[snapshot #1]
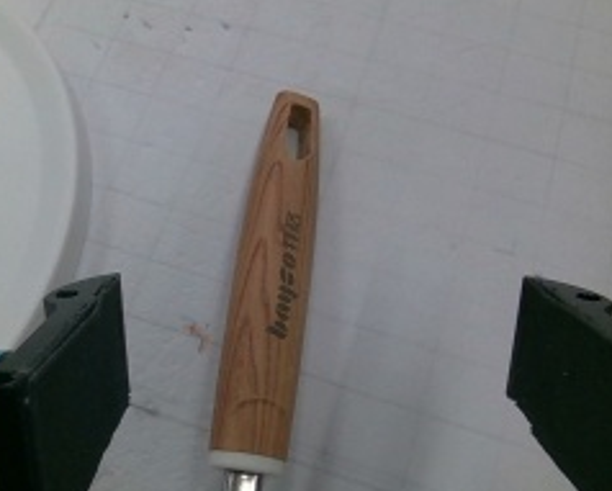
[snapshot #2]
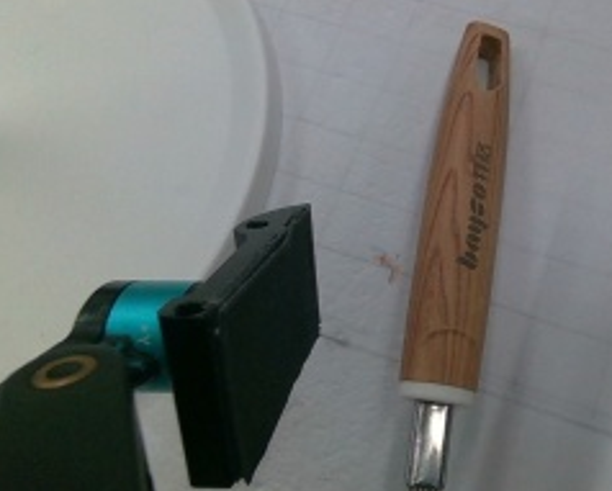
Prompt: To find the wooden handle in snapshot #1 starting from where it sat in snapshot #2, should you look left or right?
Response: Left

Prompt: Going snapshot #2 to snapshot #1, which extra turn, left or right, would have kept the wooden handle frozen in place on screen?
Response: Left

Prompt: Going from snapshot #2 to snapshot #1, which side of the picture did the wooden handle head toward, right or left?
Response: Left

